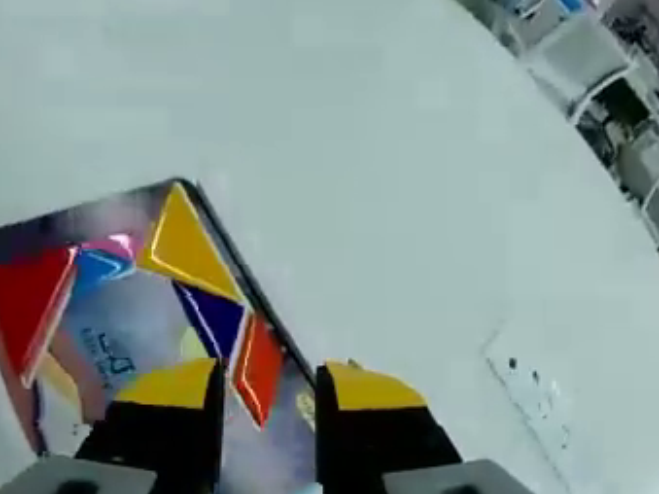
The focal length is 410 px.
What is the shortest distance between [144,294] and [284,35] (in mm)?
335

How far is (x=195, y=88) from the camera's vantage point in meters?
0.314

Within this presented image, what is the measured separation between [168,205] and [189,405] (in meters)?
0.172

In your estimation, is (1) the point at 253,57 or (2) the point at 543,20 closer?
(1) the point at 253,57

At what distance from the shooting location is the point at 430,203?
38.0cm

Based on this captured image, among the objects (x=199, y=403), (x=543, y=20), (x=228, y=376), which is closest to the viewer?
(x=199, y=403)

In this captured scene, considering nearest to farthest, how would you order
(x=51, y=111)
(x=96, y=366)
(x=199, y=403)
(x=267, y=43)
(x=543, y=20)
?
(x=199, y=403)
(x=96, y=366)
(x=51, y=111)
(x=267, y=43)
(x=543, y=20)

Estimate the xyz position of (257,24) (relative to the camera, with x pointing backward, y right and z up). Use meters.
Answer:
(-0.396, -0.074, 0.243)

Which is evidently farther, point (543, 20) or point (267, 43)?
point (543, 20)

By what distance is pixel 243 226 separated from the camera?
0.277 m

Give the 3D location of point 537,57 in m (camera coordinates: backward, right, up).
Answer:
(-1.510, 0.957, 0.777)

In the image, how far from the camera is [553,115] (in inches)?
26.95

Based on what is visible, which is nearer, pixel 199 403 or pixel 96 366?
pixel 199 403

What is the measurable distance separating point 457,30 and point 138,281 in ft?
2.371

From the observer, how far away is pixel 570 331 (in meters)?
0.396

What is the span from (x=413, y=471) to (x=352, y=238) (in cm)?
25.1

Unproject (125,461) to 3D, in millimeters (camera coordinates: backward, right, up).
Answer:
(-70, -40, -47)

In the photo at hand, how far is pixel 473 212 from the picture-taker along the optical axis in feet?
1.329

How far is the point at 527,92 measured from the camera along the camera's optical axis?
678 millimetres

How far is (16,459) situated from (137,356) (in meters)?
0.088

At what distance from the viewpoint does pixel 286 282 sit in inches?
10.79

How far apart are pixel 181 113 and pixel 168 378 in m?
0.252

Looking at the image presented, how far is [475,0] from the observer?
3334mm
